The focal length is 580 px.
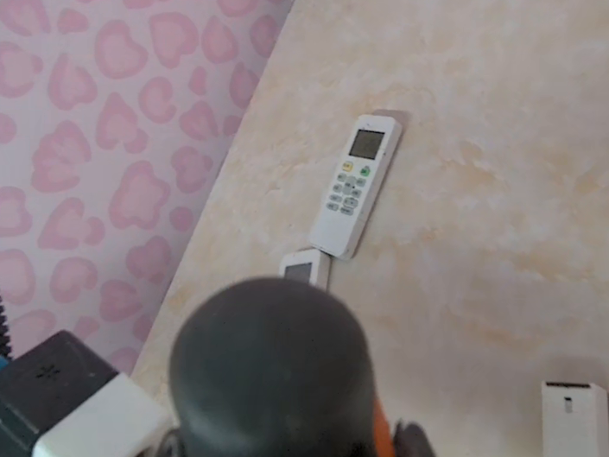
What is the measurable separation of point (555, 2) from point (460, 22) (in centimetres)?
9.2

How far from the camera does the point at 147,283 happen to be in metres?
0.818

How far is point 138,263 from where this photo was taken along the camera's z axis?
31.73 inches

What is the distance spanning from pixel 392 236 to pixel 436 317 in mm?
82

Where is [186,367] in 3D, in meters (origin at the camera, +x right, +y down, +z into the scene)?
(-0.015, 0.015, 0.074)

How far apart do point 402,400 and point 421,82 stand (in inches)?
10.50

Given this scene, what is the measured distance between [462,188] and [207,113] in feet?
1.516

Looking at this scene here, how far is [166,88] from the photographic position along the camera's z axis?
781mm

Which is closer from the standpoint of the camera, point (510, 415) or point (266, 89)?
point (510, 415)

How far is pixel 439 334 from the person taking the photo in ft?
1.454

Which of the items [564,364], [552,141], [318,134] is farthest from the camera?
[318,134]

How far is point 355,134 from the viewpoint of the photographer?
1.842 ft

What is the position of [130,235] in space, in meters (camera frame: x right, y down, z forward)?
(-0.237, 0.005, 0.790)

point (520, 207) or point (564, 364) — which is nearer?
point (564, 364)

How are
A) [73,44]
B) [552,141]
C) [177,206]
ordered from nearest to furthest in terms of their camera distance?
1. [552,141]
2. [73,44]
3. [177,206]

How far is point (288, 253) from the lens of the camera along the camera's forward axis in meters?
0.598

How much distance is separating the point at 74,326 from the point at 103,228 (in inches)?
4.78

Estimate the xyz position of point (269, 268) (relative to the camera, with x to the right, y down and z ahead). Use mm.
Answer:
(-37, 34, 613)

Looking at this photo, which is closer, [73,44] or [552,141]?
[552,141]

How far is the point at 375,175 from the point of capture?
526 mm

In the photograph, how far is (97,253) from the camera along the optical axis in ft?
2.524

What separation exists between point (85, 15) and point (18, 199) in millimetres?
230

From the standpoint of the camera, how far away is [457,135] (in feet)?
1.610
